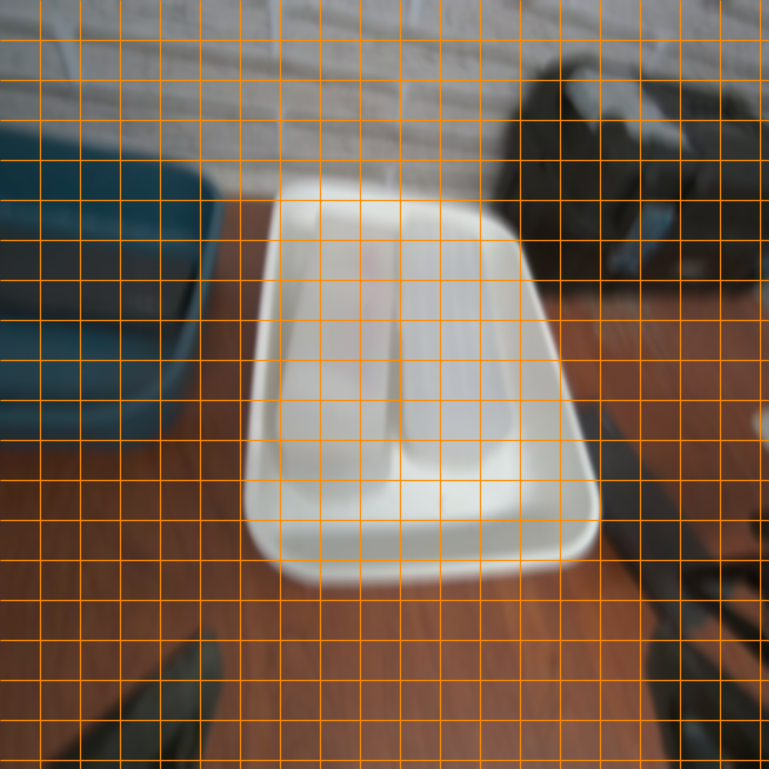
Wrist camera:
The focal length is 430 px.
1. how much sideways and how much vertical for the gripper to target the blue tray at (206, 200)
left: 8.1 inches, then up: 2.4 inches
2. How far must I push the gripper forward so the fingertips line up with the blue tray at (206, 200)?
13.9 inches
